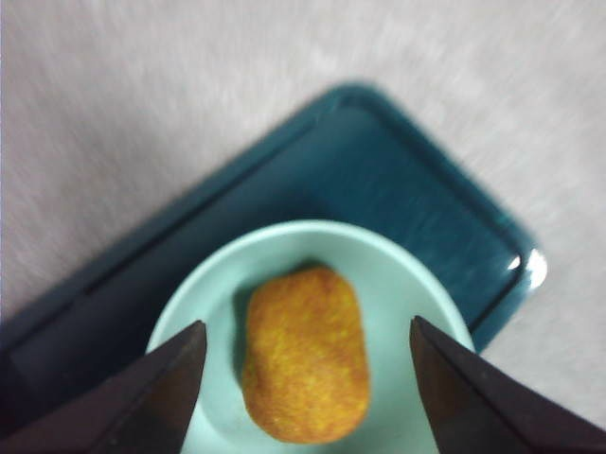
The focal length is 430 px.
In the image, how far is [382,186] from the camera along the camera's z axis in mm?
247

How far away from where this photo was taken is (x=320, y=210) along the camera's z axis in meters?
0.237

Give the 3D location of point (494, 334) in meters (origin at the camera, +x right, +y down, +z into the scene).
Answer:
(0.097, 0.056, 0.227)

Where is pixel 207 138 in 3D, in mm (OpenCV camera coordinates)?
(-58, -50, 242)

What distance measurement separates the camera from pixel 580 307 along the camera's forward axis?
9.66 inches

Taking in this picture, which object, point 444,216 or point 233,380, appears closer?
point 233,380

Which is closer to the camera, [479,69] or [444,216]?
[444,216]

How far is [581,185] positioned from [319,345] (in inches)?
8.21

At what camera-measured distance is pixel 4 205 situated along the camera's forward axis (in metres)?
0.214

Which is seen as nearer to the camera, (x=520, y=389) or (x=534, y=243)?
(x=520, y=389)

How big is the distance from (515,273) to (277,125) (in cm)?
15.9

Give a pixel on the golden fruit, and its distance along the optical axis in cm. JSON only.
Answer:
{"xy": [305, 356], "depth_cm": 16.7}

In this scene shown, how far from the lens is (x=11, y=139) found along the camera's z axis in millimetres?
225

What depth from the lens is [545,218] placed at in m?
0.260

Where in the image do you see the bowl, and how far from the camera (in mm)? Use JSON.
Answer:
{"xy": [398, 274], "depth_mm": 185}

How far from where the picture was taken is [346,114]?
0.849 ft

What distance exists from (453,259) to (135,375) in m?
0.189

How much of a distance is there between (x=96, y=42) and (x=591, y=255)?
1.039ft

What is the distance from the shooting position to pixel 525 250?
24.4 centimetres
